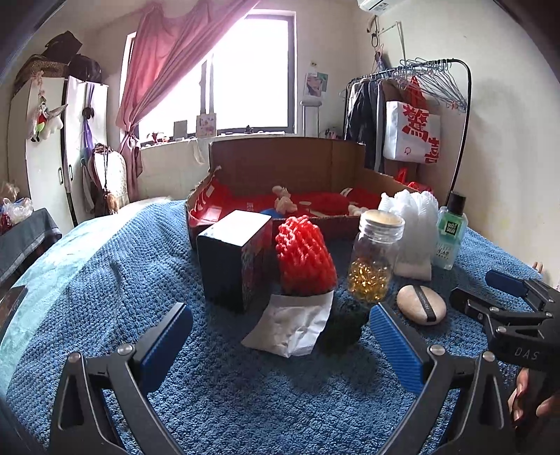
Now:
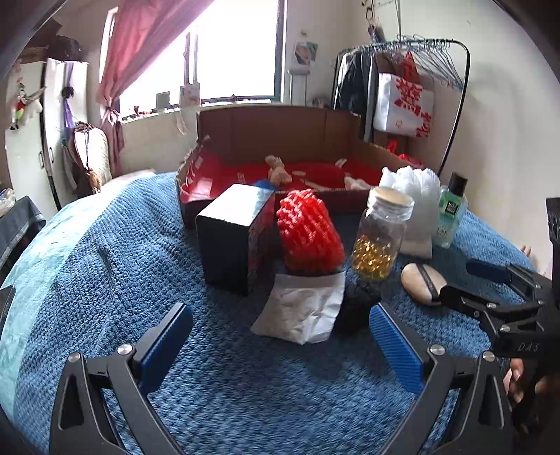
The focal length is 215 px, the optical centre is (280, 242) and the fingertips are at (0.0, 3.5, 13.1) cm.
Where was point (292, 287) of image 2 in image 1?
[285, 306]
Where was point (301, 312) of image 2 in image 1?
[289, 328]
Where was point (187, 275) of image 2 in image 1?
[189, 292]
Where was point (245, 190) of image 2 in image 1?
[245, 216]
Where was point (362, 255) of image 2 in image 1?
[355, 277]
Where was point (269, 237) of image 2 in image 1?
[268, 260]
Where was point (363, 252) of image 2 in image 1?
[357, 274]
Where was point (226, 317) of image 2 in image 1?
[220, 330]
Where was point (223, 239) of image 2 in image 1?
[220, 258]
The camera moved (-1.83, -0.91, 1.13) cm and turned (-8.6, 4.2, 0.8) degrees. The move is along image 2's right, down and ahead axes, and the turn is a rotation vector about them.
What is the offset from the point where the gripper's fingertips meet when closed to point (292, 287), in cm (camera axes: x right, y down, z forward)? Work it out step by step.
Same point in image 1: (285, 306)
Lens distortion: small
Corrected for the turn = (285, 306) rotated by (8.6, -4.2, -0.8) degrees = (270, 272)
Parallax in x = 270 - 292 = -22 px
Pixels from centre = 270 - 280 = -10 px
Depth = (focal length * move right - pixels from centre * move ahead) / parallax = (215 * (-1.83) - (-10) * 1.13) / (-22) = (-393.45 - (-11.3)) / (-22) = -382.15 / (-22) = 17.4 cm
Right of the camera = (x - centre x) * depth / focal length = (292 - 280) * 17.4 / 215 = 1.0 cm
Down from the camera = (y - centre y) * depth / focal length = (287 - 242) * 17.4 / 215 = 3.6 cm
Offset = (right, down, depth) - fingertips = (1.0, 3.6, 17.4) - (0.0, 3.5, 13.1) = (1.0, 0.1, 4.3) cm
Would the fingertips close on that exact spot? no
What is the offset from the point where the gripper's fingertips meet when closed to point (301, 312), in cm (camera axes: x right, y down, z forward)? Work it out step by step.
Same point in image 1: (289, 328)
Lens distortion: small
Corrected for the turn = (289, 328) rotated by (8.6, -4.2, -0.8) degrees = (274, 292)
Parallax in x = 274 - 301 = -27 px
Pixels from centre = 274 - 280 = -6 px
Depth = (focal length * move right - pixels from centre * move ahead) / parallax = (215 * (-1.83) - (-6) * 1.13) / (-27) = (-393.45 - (-6.78)) / (-27) = -386.67 / (-27) = 14.3 cm
Right of the camera = (x - centre x) * depth / focal length = (301 - 280) * 14.3 / 215 = 1.4 cm
Down from the camera = (y - centre y) * depth / focal length = (312 - 242) * 14.3 / 215 = 4.7 cm
Offset = (right, down, depth) - fingertips = (1.4, 4.7, 14.3) - (0.0, 3.5, 13.1) = (1.4, 1.2, 1.2) cm
Would the fingertips close on that exact spot? maybe
